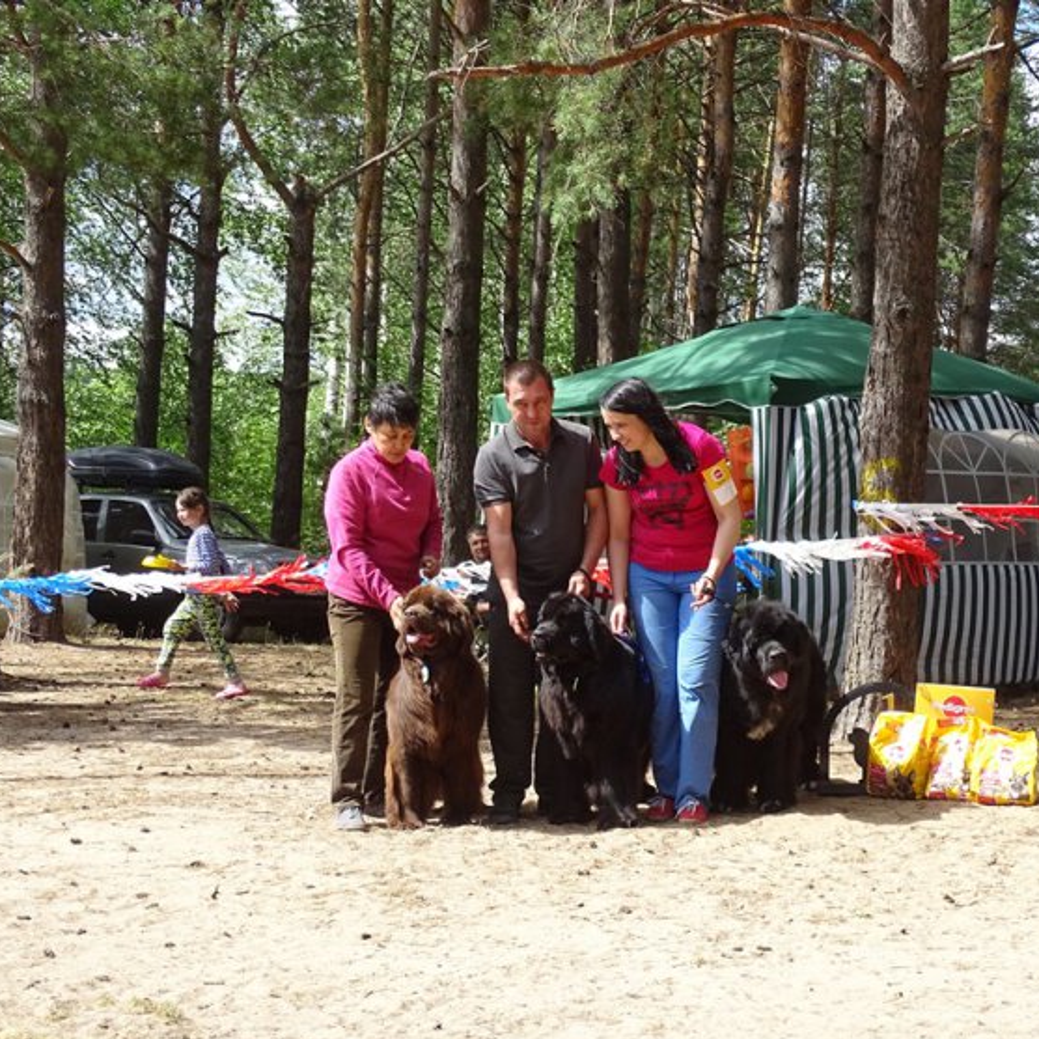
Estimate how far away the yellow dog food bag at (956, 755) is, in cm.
702.0
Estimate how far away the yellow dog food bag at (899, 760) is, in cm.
703.9
